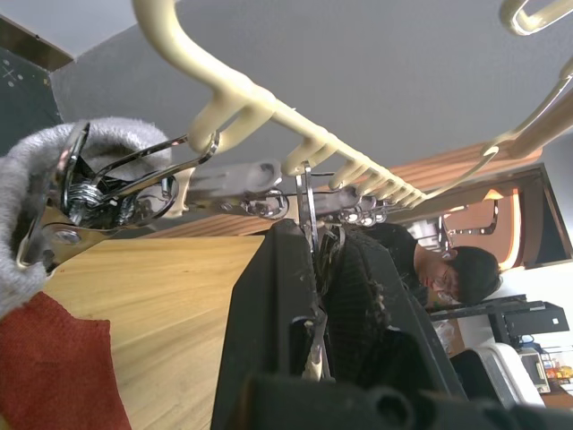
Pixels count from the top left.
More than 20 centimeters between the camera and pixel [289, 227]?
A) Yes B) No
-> B) No
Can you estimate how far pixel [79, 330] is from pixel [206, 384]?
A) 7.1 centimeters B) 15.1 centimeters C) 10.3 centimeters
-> B) 15.1 centimeters
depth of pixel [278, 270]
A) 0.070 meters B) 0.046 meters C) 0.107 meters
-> A) 0.070 meters
